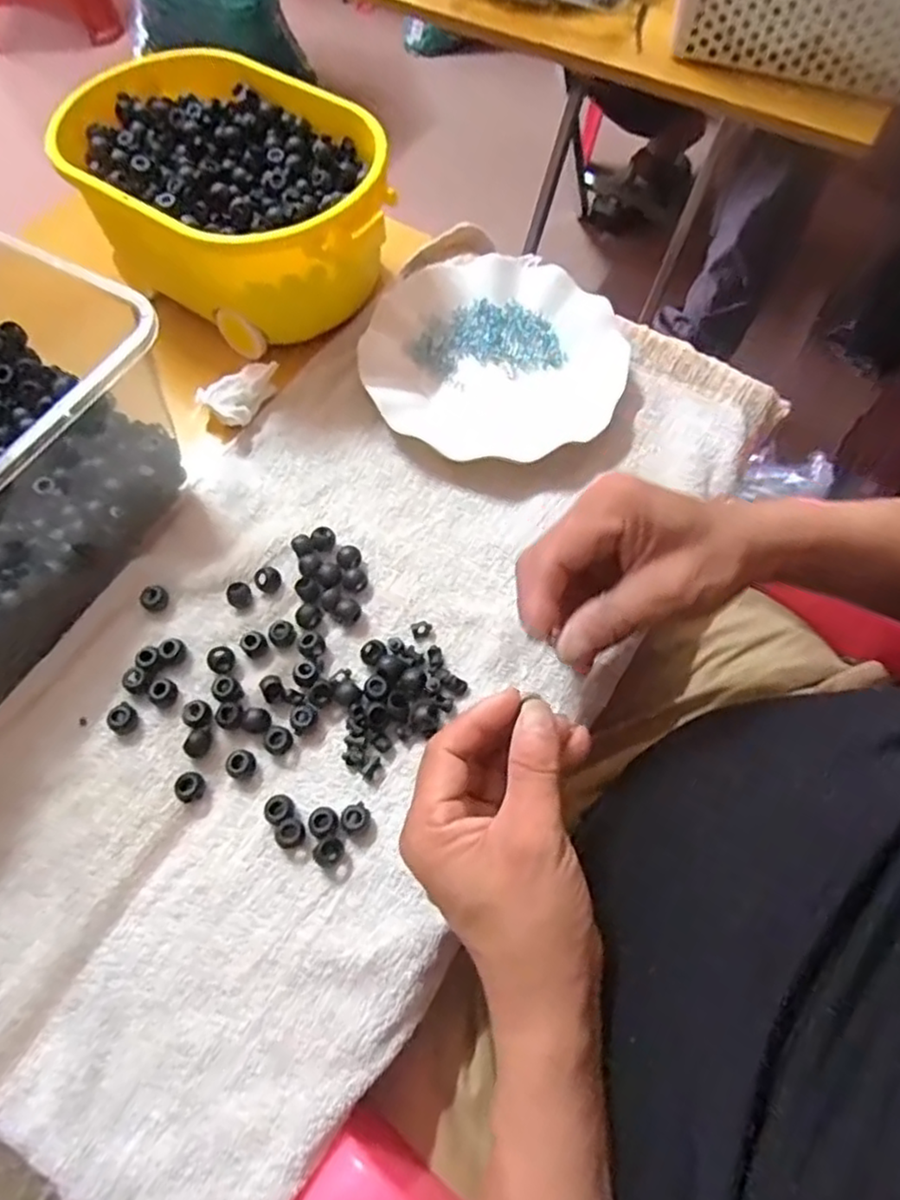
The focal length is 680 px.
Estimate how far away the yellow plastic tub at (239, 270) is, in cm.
50.0
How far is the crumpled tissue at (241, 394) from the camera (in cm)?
47.7
